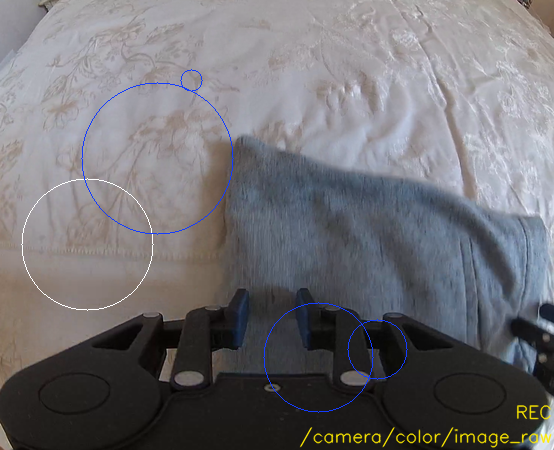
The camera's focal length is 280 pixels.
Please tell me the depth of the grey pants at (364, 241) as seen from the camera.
~7.4 in
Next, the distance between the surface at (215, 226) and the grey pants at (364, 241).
~4.4 in
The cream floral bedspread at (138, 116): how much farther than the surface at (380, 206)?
~2.0 in
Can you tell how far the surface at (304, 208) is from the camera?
~7.8 in
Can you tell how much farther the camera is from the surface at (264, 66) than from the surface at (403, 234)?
~3.4 in
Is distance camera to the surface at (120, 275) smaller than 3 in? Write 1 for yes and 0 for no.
0
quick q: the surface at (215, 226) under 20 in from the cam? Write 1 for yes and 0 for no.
1
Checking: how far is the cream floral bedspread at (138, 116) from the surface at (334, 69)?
~8.5 in
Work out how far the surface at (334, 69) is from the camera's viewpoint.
~10.7 in
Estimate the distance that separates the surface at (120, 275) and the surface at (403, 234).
~8.7 in
